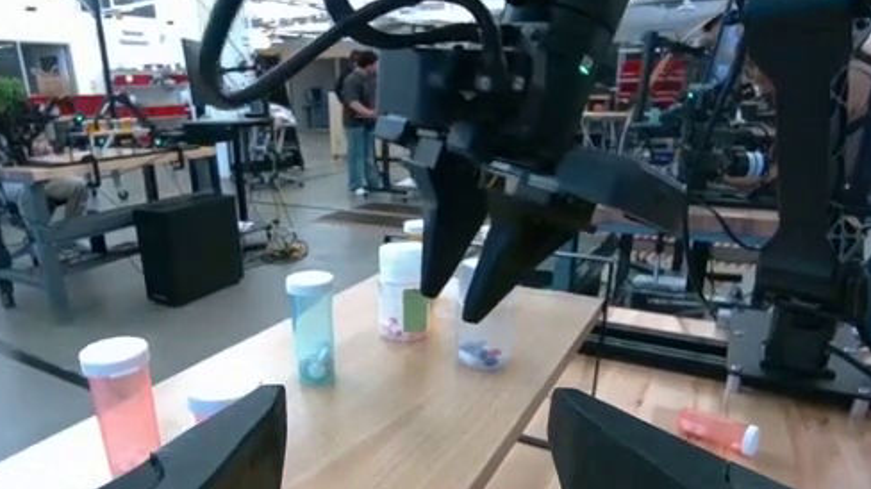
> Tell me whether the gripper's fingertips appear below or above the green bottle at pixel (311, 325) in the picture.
below
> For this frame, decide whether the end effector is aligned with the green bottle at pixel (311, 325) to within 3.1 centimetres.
no
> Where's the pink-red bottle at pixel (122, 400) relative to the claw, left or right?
left
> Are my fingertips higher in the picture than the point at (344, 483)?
yes
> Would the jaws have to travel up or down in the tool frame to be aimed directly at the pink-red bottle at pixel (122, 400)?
down
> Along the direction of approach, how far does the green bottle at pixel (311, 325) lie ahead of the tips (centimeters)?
20.8 centimetres
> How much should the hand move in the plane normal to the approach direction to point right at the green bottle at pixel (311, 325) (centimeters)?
4.8 centimetres left and 6.1 centimetres down
